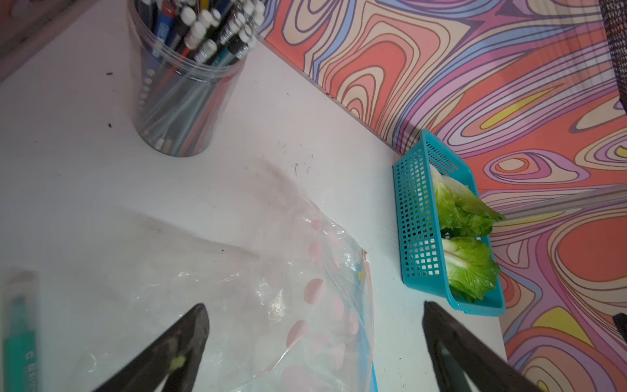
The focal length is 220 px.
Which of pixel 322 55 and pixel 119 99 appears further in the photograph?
pixel 322 55

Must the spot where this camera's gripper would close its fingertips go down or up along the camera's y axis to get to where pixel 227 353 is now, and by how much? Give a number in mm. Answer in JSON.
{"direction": "down", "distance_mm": 116}

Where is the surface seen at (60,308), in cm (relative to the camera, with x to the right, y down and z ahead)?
(-21.2, 9.1, 18.2)

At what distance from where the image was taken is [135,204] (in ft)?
0.76

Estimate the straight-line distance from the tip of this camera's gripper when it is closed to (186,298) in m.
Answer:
0.20

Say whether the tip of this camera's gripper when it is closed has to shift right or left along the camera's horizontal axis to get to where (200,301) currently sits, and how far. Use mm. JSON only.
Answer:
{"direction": "left", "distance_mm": 126}

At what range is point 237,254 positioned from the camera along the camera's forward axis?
10.99 inches

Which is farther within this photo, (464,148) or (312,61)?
(464,148)

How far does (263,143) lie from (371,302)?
0.31 m

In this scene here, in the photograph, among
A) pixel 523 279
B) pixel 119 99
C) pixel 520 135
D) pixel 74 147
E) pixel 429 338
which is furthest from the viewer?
pixel 523 279

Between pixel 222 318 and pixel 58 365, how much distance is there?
124mm

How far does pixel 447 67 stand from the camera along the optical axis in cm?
44.9

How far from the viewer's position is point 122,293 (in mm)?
206

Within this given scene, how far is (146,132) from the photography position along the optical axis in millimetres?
241

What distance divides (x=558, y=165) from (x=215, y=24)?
0.89m

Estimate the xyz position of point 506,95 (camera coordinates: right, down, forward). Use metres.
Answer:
(0.421, -0.200, 0.481)

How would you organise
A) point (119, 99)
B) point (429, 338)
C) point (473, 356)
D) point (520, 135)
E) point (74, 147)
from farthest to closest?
point (520, 135) → point (119, 99) → point (74, 147) → point (429, 338) → point (473, 356)

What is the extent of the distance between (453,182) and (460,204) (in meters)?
0.07

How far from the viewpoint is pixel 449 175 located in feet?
2.06

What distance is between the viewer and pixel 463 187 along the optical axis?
548mm

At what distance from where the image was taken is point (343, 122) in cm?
50.1

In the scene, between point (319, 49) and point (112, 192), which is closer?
point (112, 192)

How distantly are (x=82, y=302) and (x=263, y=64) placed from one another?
393mm

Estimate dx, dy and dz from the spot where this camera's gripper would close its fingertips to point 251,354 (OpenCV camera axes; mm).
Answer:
(-73, 126, 160)

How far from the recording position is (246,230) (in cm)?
29.5

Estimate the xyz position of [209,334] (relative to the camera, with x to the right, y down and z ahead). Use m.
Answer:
(-0.114, 0.144, 0.237)

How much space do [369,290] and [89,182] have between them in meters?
0.39
